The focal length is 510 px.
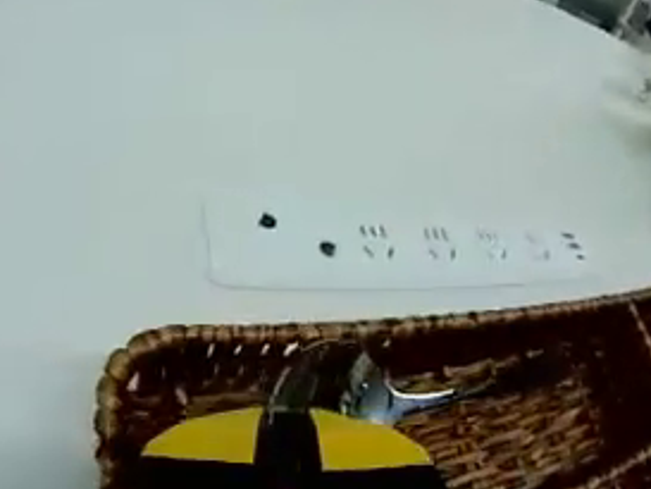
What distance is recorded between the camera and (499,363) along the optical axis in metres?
0.237

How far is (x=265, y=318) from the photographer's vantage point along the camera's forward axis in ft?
0.727

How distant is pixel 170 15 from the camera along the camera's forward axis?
347mm

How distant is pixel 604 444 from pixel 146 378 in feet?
0.747

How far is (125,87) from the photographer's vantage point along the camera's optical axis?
28.0 cm

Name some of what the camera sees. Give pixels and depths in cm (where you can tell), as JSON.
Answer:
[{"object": "white power strip", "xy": [420, 246], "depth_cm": 28.4}, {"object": "tray", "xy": [621, 463], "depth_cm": 17.7}, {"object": "spoon", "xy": [368, 394]}]

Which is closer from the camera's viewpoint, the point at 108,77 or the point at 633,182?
the point at 108,77

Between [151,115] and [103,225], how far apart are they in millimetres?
86

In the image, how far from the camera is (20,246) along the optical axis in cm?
19.4

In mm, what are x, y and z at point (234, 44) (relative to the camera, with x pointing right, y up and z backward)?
(-68, 149, -352)

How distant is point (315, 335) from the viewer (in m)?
0.163

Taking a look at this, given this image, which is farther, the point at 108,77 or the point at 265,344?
the point at 108,77

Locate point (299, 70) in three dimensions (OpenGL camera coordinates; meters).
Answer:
(-0.019, 0.128, -0.357)

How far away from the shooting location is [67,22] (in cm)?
30.0

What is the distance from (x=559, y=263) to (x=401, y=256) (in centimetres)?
12.9

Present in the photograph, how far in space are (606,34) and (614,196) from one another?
71.5 centimetres

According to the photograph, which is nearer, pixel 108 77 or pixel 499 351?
pixel 499 351

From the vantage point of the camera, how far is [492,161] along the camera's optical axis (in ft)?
1.228
